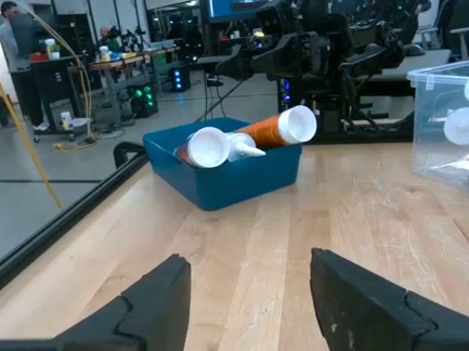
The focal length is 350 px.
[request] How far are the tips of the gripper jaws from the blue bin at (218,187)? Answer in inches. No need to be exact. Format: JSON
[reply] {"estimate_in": 15}
